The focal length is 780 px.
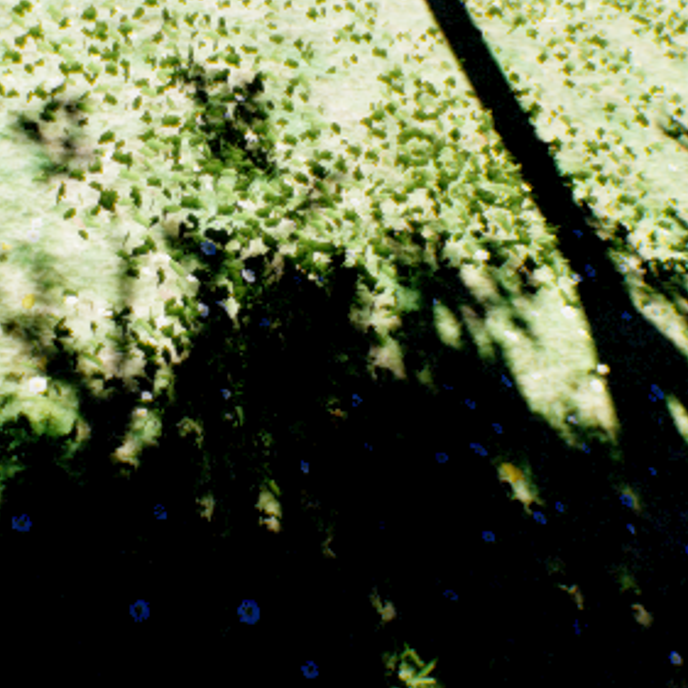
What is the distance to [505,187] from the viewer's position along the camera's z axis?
6.22m

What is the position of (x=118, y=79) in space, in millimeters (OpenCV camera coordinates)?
(-1568, -1845, 5108)

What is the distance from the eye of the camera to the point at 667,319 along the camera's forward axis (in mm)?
6093

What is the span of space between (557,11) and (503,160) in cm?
380

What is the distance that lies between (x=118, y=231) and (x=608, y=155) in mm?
4851

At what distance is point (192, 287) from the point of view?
4.28 meters

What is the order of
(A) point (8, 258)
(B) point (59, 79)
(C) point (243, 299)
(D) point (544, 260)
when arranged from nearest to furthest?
(A) point (8, 258) → (C) point (243, 299) → (B) point (59, 79) → (D) point (544, 260)

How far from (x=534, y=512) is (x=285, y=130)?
2.98 meters

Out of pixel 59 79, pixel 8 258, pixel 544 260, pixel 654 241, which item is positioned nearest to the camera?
pixel 8 258

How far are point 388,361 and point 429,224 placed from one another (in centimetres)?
140

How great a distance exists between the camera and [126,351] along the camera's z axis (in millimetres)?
3821

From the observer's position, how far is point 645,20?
1011 cm

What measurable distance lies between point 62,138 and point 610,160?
4968 millimetres

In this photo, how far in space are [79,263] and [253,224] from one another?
3.64ft

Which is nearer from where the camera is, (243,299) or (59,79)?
(243,299)

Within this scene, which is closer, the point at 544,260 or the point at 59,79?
the point at 59,79

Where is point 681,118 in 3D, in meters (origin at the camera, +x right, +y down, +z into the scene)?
(3.43, -2.39, 8.62)

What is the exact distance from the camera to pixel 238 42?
6043 millimetres

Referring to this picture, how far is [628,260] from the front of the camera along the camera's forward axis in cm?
638

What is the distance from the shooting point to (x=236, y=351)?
4097 millimetres

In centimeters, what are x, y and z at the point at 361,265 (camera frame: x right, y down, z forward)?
(8, -50, 491)

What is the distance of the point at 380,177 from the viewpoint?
570 cm

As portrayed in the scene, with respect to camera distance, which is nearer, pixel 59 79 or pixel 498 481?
pixel 498 481
